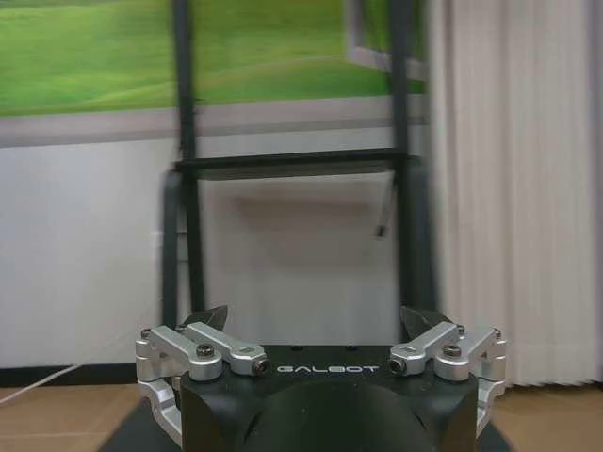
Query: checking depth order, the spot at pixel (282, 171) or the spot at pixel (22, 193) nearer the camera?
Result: the spot at pixel (282, 171)
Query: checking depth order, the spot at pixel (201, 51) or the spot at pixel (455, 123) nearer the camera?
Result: the spot at pixel (455, 123)
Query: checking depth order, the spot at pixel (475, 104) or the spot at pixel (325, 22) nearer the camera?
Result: the spot at pixel (475, 104)
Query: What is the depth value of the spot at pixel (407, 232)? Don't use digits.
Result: eighty-seven centimetres
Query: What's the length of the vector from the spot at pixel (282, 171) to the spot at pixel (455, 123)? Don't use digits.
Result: forty-three centimetres
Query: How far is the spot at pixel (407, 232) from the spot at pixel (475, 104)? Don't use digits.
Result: thirty-four centimetres
